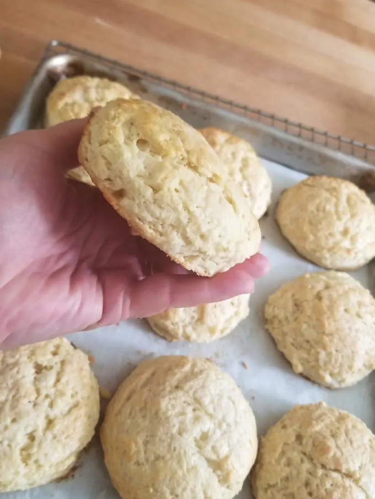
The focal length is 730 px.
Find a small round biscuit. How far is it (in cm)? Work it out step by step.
Pixel: (169, 185)
Opposite edges: (95, 112), (244, 259)
Span in pixels = sqrt((244 - 95)**2 + (259 - 112)**2) = 209 px
Real span ~ 7.2 cm
Distance from the camera = focal length * real span / span in pixels = 730 * 7.2 / 209 = 25.1 cm
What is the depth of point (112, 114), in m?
0.247
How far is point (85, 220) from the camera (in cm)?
31.7
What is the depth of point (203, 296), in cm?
30.2
